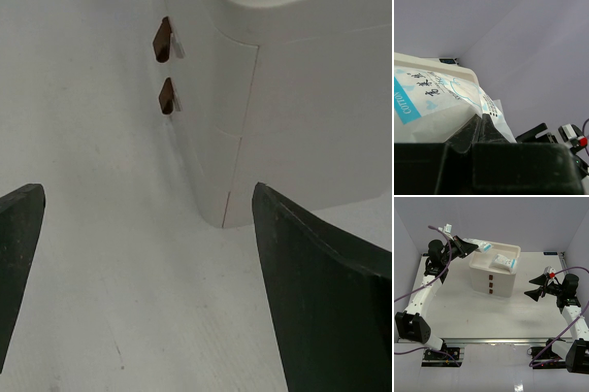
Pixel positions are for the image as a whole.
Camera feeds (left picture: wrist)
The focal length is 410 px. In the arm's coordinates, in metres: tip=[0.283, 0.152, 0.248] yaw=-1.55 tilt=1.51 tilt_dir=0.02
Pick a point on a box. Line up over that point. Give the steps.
Box: pixel (329, 72)
Where the gripper would land: (160, 331)
Error right in the picture ≈ 0.097 m
Error up in the picture ≈ 0.091 m
Picture right, in the arm's axes = (cos(yaw), sin(yaw)) = (cos(-1.55), sin(-1.55)) = (0.021, -1.000)
Picture up, in the arm's axes = (-sin(yaw), cos(yaw)) = (1.000, 0.021)
Move = error right × picture right + error up × picture up = 0.097 × (0.021, -1.000) + 0.091 × (1.000, 0.021) = (0.093, -0.095) m
Target = tip + move = (0.283, 0.152) + (0.093, -0.095) = (0.376, 0.057) m
Length of the move = √(0.093² + (-0.095)²) = 0.133 m
Already lined up (within 0.02 m)? 0.133 ≥ 0.02, so no
